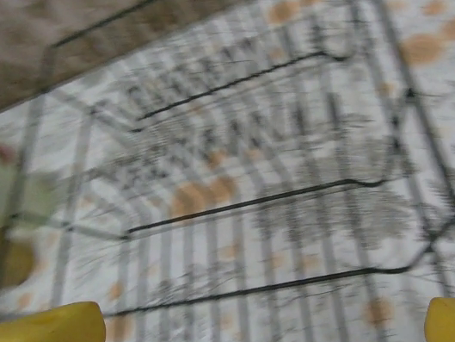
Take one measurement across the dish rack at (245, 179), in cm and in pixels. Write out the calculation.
Actual size ≈ 44.7 cm
Edges: (48, 276), (435, 134)
Size in the image = √((435 − 48)² + (276 − 134)²) = 412 px
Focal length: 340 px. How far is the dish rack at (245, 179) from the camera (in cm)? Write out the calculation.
Depth = focal length × actual size / size in the image = 340 × 44.7 / 412 = 36.9 cm
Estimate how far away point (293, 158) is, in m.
0.336
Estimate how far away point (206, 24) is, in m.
0.470
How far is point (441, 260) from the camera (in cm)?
25.4
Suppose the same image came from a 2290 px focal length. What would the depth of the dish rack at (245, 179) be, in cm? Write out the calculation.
Depth = focal length × actual size / size in the image = 2290 × 44.7 / 412 = 248.5 cm
